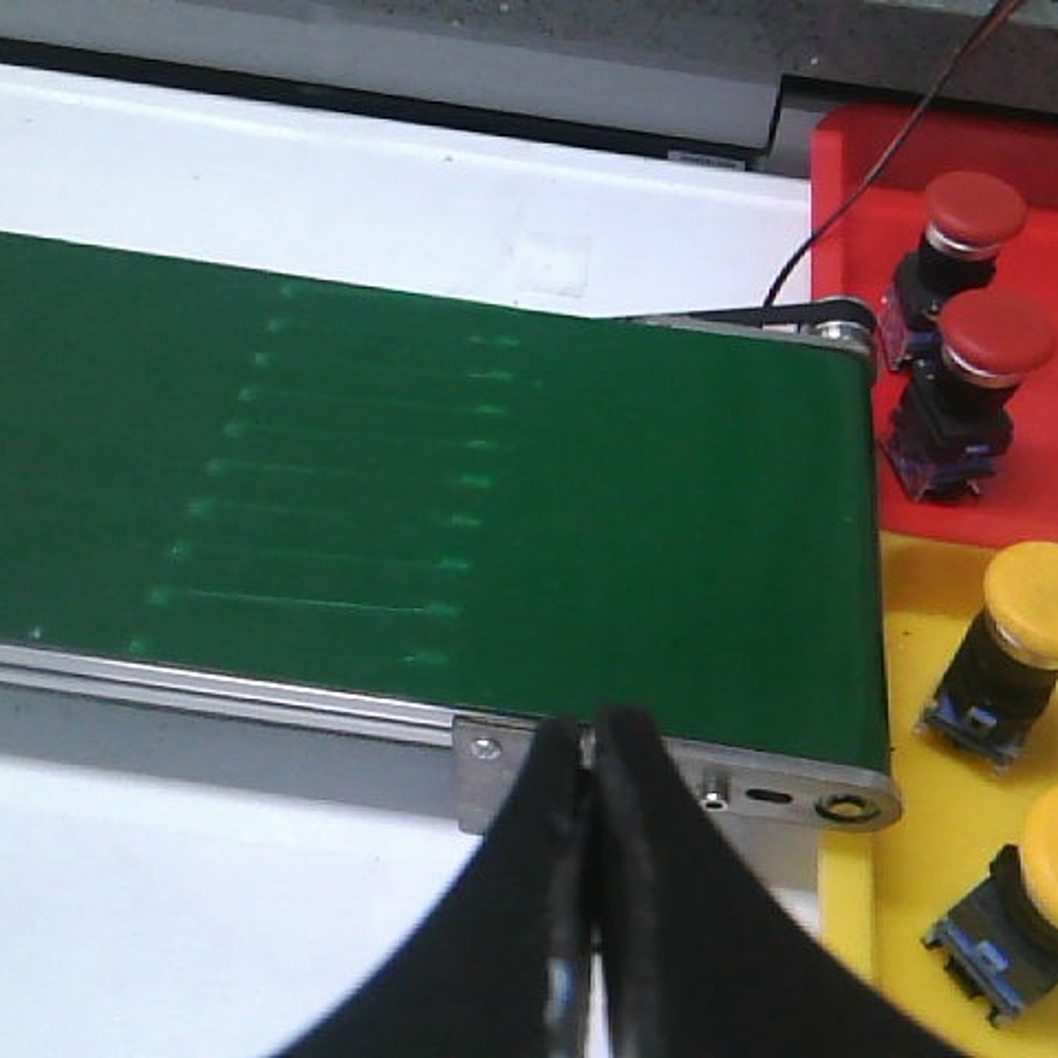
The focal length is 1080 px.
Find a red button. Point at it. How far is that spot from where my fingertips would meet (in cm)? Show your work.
Where the fingertips would meet: at (611, 801), depth ≈ 11.7 cm
Red button: at (975, 208), depth ≈ 39.5 cm
Forward = object depth − fingertip depth = 39.5 − 11.7 = 27.8 cm
Right of the fingertips ≈ 13.8 cm
Down from the fingertips ≈ -13.9 cm
Total distance = √(forward² + right² + down²) = √(27.8² + 13.8² + (-13.9)²) = 34.0 cm
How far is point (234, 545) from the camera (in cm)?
29.7
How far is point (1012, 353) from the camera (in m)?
0.350
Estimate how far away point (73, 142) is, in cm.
51.7
